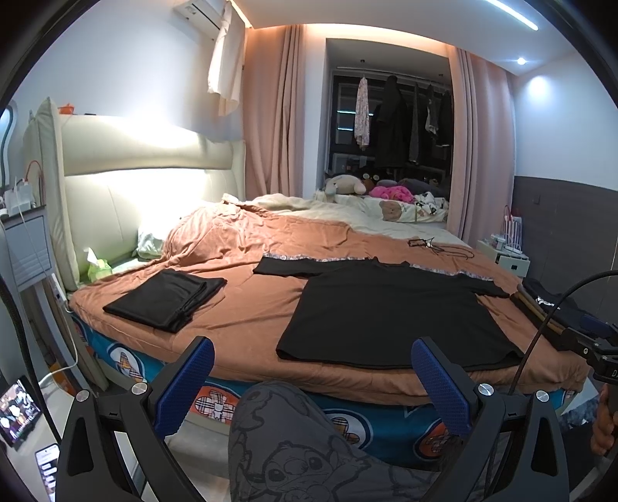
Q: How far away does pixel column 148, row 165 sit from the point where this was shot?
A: about 0.861 metres
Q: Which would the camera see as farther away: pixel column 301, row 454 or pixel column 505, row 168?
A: pixel column 505, row 168
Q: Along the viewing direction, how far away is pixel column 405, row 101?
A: about 1.888 metres
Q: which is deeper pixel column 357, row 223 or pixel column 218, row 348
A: pixel column 357, row 223
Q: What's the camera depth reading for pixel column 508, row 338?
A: about 0.384 metres
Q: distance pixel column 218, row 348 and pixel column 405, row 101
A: about 2.654 metres
